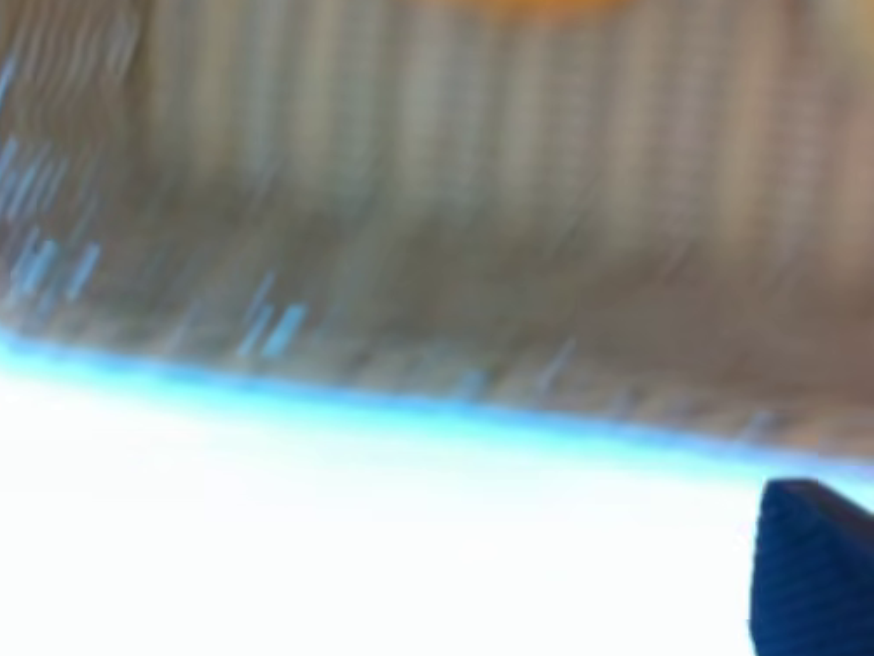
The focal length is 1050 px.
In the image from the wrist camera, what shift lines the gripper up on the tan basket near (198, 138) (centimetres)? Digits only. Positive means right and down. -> [-3.3, -0.7]
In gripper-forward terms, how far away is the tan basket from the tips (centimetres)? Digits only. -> 15.3
